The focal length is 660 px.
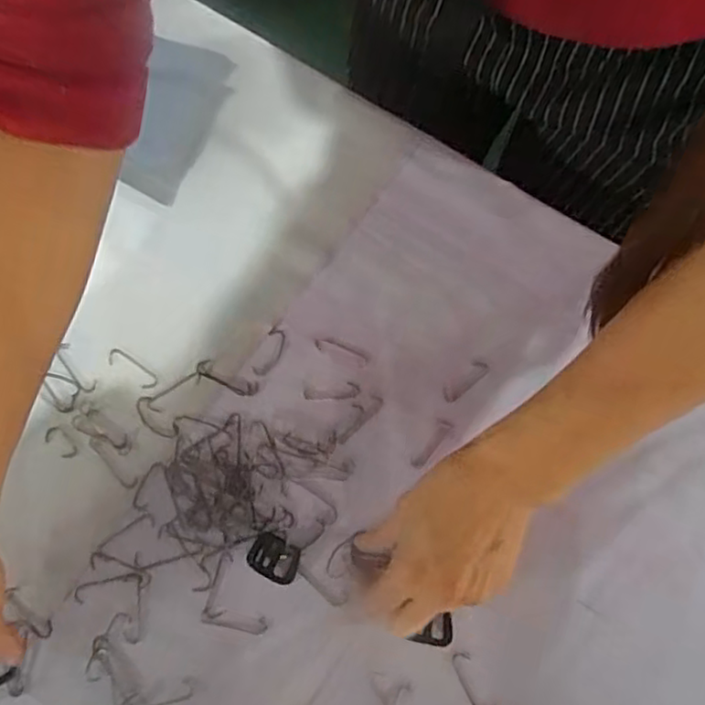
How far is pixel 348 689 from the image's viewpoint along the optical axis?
0.38 m

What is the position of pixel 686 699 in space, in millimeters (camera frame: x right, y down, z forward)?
(207, 215, 395)

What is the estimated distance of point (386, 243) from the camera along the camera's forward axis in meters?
0.51

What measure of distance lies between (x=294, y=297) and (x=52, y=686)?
303 mm

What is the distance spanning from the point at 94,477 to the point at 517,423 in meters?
0.27

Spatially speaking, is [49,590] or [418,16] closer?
[49,590]

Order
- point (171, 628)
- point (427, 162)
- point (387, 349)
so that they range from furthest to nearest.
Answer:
point (427, 162)
point (387, 349)
point (171, 628)

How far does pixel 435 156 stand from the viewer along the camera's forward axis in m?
0.54

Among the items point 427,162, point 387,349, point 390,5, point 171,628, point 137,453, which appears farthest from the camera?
point 390,5

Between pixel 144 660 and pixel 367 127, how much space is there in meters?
0.43

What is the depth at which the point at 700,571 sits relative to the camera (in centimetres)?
43.2

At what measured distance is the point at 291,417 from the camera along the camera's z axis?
451 millimetres

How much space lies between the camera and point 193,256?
1.635ft

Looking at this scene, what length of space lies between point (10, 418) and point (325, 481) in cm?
20.3

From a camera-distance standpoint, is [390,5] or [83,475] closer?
[83,475]

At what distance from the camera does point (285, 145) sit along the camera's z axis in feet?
1.78

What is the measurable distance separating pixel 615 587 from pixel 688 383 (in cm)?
18.5

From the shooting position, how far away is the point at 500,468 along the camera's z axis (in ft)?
1.09

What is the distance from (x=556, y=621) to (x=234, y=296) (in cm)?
31.3

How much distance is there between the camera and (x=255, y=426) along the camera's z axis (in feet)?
1.46

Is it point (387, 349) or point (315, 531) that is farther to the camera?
point (387, 349)

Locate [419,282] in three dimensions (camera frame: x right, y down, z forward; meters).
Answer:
(0.048, -0.050, 0.495)

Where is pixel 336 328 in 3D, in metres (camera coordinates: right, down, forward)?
(-0.013, -0.016, 0.481)
